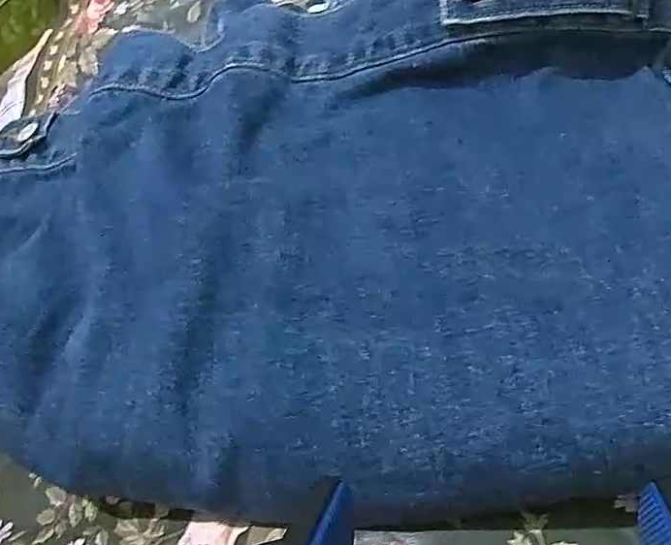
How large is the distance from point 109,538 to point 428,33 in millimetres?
213

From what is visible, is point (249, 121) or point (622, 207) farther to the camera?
point (249, 121)

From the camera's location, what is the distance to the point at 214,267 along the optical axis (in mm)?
179

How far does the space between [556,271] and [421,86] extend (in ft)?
0.326

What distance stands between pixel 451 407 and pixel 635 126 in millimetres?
112

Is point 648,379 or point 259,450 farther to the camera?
point 259,450

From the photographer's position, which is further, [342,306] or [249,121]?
[249,121]

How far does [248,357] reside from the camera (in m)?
0.159

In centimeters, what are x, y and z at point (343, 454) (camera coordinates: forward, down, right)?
(14.0, 4.3, 0.1)

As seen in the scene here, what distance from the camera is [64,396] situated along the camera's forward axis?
16.9 cm

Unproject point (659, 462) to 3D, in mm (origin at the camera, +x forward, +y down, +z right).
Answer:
(117, 43, 73)

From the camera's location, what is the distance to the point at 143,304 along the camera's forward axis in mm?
178

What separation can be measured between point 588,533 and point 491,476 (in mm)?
38

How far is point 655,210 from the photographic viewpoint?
14.8 centimetres

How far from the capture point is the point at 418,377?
0.140 metres

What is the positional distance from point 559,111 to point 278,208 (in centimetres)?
9.7

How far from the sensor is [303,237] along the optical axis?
0.587 feet

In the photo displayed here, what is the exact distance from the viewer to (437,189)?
0.176 m

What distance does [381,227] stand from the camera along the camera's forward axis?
173mm

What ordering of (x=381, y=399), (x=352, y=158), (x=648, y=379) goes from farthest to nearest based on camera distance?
(x=352, y=158) > (x=381, y=399) > (x=648, y=379)

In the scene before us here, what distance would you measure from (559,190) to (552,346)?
0.053 meters

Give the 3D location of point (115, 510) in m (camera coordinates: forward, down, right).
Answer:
(0.190, 0.079, -0.082)

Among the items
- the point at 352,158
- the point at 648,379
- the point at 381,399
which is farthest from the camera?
the point at 352,158
